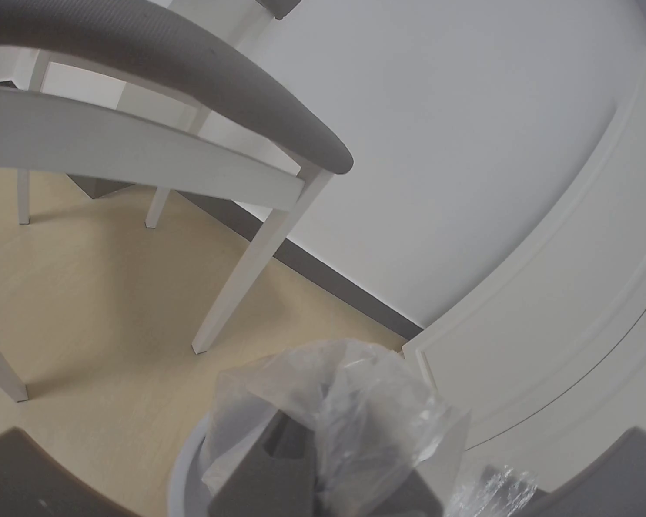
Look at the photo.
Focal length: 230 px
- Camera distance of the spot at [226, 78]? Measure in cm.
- It's roughly 8.9 cm from the lens.
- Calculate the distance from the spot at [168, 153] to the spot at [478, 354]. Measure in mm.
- I'd say 704 mm.
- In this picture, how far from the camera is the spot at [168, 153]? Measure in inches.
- Around 4.5 in.
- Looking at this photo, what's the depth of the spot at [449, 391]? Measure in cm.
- Its depth is about 49.8 cm.
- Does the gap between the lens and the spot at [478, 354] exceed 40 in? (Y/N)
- N
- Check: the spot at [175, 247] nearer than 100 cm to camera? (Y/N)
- Y
